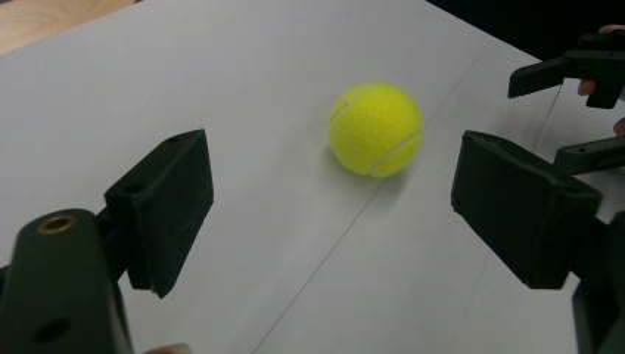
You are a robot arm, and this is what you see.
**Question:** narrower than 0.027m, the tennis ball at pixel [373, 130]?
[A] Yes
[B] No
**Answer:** [B]

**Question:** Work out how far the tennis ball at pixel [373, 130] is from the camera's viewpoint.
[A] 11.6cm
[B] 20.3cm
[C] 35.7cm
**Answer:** [B]

